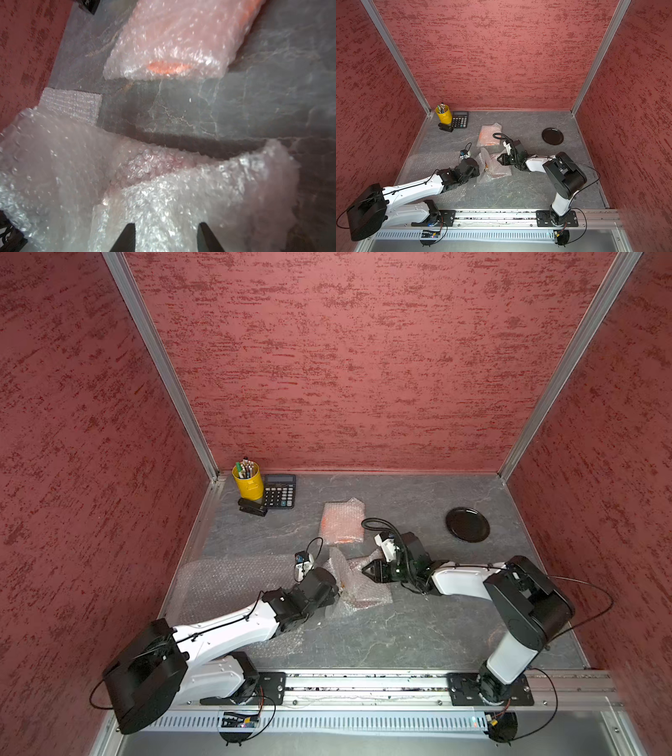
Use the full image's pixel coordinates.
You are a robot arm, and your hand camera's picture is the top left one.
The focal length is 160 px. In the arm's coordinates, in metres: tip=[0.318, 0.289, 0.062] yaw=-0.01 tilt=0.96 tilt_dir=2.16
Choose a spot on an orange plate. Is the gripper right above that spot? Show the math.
Orange plate: pixel (169, 67)
Where the gripper would land: (181, 229)
Gap right in the picture ~ -0.011 m
Gap up in the picture ~ 0.127 m
Picture right, in the arm's axes = (cos(yaw), sin(yaw)) = (cos(-0.01), sin(-0.01)) = (1.000, -0.010)
Picture up, in the arm's axes = (-sin(yaw), cos(yaw)) = (0.010, 1.000)
Move = gap right * picture right + gap up * picture up = -0.011 * (1.000, -0.010) + 0.127 * (0.010, 1.000) = (-0.010, 0.127) m
New position = tip + move = (0.318, 0.289) + (-0.010, 0.127) = (0.308, 0.416) m
Length of the move = sqrt((-0.010)**2 + 0.127**2) = 0.127 m
Lined up (within 0.02 m)? 0.127 >= 0.02, so no
